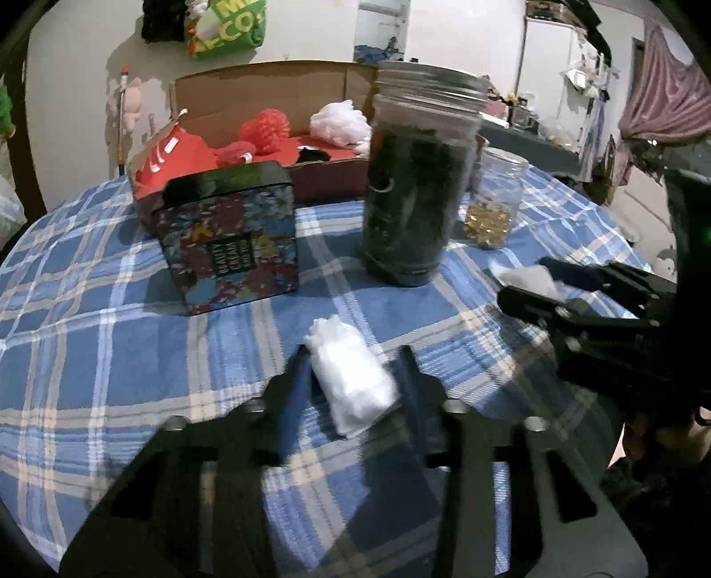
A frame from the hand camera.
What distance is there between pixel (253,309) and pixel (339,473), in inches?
Approximately 3.8in.
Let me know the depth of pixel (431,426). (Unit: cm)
Approximately 7.0cm.
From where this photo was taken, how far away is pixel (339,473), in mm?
Approximately 86mm.
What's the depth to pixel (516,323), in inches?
Approximately 5.9in.
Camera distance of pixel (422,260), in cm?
Approximately 15.9cm.
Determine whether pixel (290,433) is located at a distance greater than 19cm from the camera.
Nope.
